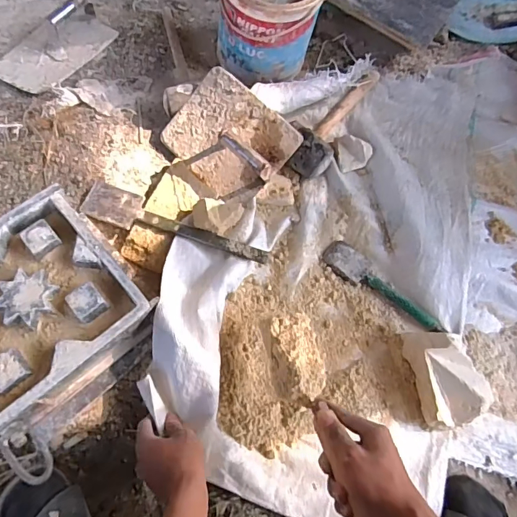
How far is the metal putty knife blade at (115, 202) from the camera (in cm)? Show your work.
Edges: (86, 195), (137, 216)
Real span ≈ 9.2 cm
Span in pixels = √((137 - 86)² + (216 - 195)²) = 55 px
Focal length ≈ 440 px
Distance = focal length · real span / span in pixels = 440 · 9.2 / 55 = 73.6 cm
